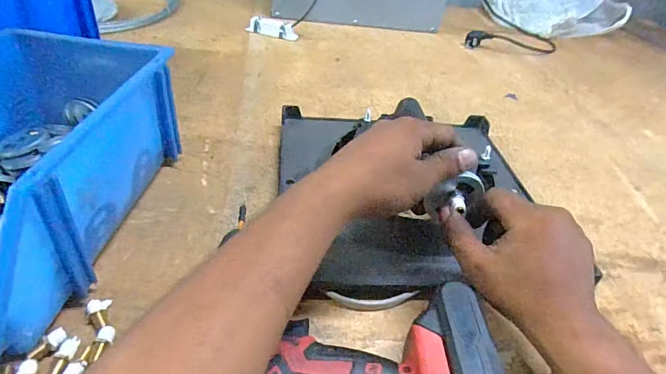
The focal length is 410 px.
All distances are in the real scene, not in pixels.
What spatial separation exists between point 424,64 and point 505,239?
2.013 ft

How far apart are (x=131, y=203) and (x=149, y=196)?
0.128 ft

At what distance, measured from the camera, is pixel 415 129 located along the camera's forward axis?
0.313 metres

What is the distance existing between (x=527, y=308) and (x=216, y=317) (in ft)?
0.694

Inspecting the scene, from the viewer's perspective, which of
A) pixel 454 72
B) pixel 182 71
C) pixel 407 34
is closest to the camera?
pixel 182 71

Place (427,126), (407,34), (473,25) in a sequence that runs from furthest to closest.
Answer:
1. (473,25)
2. (407,34)
3. (427,126)

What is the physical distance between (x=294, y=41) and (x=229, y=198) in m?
0.531

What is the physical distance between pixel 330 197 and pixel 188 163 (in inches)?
11.49

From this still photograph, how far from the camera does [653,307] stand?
41.2 cm

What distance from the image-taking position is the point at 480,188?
353 mm

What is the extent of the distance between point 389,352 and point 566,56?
93.6 cm

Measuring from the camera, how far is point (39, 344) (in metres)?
0.301

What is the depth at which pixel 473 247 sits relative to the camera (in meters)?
0.314

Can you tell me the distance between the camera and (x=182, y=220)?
428 millimetres

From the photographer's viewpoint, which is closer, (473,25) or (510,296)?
(510,296)

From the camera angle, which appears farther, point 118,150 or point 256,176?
point 256,176

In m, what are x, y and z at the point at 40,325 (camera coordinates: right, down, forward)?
(-0.221, 0.104, 0.303)

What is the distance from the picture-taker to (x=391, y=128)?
1.016ft

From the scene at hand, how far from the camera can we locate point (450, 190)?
1.171 ft

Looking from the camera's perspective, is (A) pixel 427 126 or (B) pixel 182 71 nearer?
(A) pixel 427 126

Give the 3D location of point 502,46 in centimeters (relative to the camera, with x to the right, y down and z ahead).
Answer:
(39.2, -32.6, 97.4)

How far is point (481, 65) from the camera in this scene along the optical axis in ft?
2.853

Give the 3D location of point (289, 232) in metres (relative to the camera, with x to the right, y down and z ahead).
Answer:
(-0.027, 0.028, 0.254)
